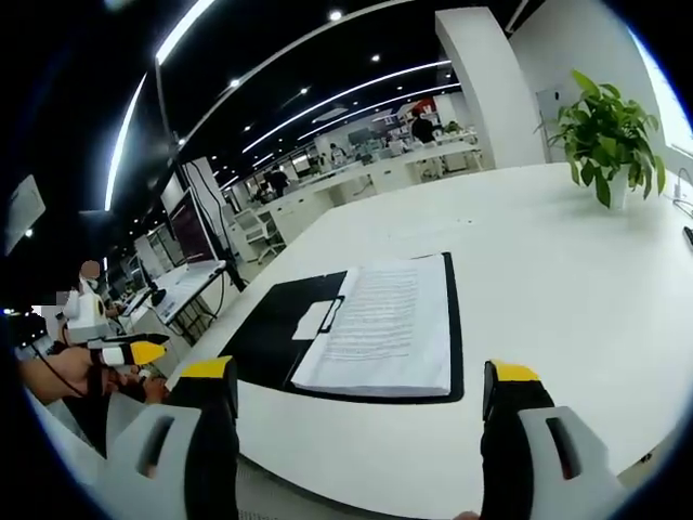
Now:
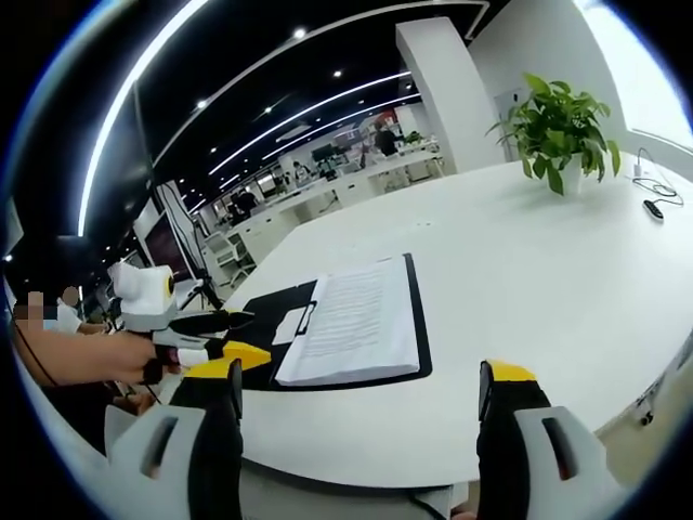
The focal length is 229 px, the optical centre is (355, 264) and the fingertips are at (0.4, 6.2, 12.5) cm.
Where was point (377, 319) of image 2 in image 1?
[410, 327]
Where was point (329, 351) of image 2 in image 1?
[354, 357]
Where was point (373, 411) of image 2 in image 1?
[394, 432]
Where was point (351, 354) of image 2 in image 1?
[377, 365]
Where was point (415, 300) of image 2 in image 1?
[452, 308]
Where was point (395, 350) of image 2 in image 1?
[426, 368]
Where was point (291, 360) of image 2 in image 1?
[311, 361]
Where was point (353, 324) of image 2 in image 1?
[383, 329]
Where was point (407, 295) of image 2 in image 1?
[444, 301]
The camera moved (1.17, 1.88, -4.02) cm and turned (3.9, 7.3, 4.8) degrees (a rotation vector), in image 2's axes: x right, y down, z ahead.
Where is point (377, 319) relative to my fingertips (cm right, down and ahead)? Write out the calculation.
In image 1: (410, 327)
Lens distortion: too large to triangulate
Estimated depth ≈ 35.4 cm
Right of the camera = (x − centre x) × depth / focal length = (377 − 355) × 35.4 / 229 = 3.4 cm
Down from the camera = (y − centre y) × depth / focal length = (319 − 264) × 35.4 / 229 = 8.5 cm
From the fingertips = (right, down, depth) − fingertips = (3.4, 8.5, 35.4) − (0.4, 6.2, 12.5) = (3.0, 2.3, 22.9) cm
Would the fingertips close on that exact spot? no
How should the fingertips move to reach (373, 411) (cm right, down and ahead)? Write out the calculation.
In image 1: (394, 432)
Lens distortion: too large to triangulate
Estimated depth ≈ 22.7 cm
Right of the camera ≈ 2.0 cm
Down from the camera ≈ 17.1 cm
From the fingertips = (right, down, depth) − fingertips = (2.0, 17.1, 22.7) − (0.4, 6.2, 12.5) = (1.6, 10.9, 10.2) cm
Would the fingertips close on that exact spot? no
